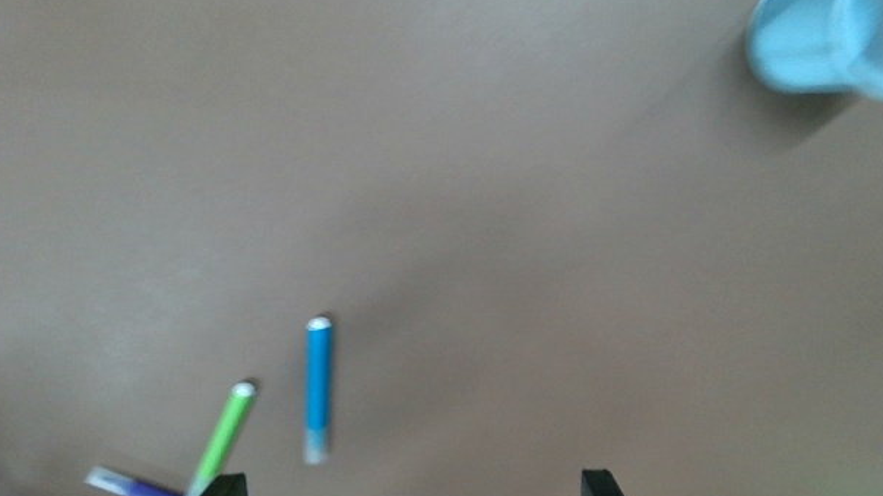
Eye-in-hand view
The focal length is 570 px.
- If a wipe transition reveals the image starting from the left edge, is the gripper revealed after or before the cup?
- Before
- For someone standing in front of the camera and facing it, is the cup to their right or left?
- Left
